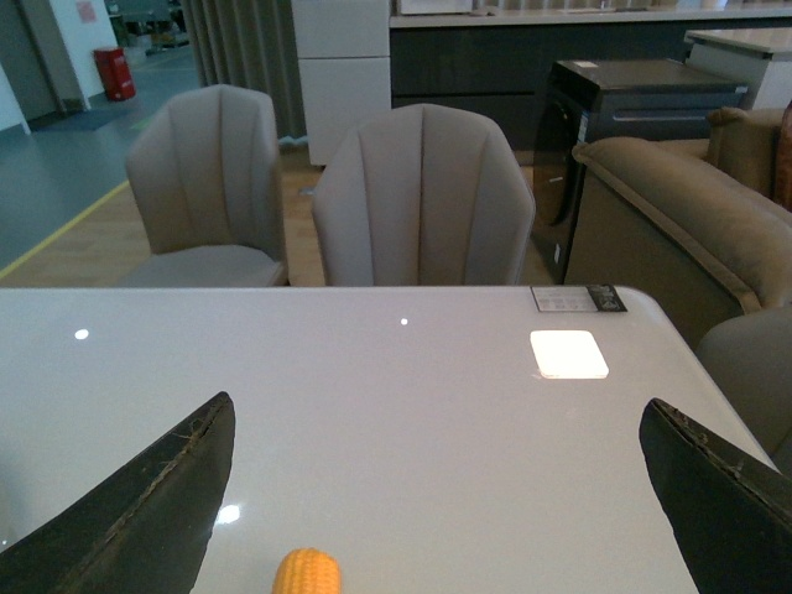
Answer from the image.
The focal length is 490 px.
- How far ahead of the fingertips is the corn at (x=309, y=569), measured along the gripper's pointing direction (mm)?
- 126 millimetres
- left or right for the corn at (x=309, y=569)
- Left
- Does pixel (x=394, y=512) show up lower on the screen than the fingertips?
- Yes
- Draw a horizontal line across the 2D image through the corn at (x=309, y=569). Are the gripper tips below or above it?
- Above
